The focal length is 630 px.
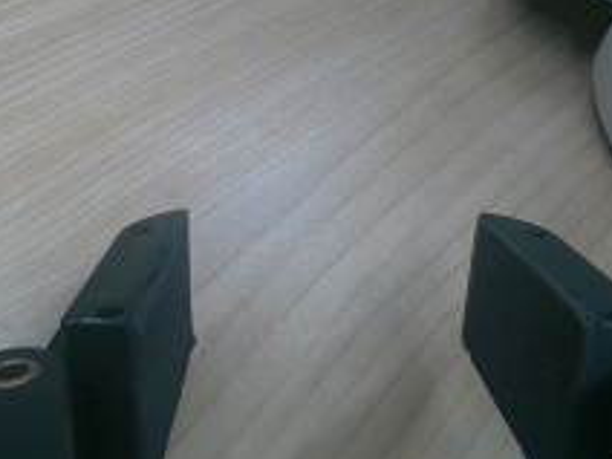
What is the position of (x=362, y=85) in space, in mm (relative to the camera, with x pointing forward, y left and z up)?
(157, -14, 36)

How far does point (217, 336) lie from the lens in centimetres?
11.8

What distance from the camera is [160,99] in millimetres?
145

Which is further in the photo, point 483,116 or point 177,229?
point 483,116

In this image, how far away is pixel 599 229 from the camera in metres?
0.147

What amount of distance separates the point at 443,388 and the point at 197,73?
9.1 centimetres

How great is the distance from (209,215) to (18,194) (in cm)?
3.9

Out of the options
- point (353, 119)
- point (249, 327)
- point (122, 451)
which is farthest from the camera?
point (353, 119)

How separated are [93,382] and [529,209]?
0.357 ft

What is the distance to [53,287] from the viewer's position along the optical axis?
117mm

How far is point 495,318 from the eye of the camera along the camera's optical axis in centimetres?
9.2

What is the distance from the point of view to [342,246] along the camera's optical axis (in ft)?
0.436

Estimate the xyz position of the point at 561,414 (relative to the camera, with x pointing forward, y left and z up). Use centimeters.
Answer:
(7.6, -3.0, -2.2)

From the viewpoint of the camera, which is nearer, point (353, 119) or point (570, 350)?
point (570, 350)

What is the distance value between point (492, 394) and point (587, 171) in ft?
0.273

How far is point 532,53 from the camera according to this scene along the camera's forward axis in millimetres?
174

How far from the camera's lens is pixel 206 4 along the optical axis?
164 millimetres

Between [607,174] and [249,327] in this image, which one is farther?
[607,174]

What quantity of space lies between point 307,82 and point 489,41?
2.17 inches

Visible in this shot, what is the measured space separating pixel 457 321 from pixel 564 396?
0.053 m

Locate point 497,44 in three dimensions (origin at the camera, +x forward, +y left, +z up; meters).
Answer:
(0.174, -0.052, 0.050)

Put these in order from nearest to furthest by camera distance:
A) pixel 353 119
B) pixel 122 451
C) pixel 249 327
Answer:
pixel 122 451 → pixel 249 327 → pixel 353 119

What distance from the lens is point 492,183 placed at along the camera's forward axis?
14.9cm
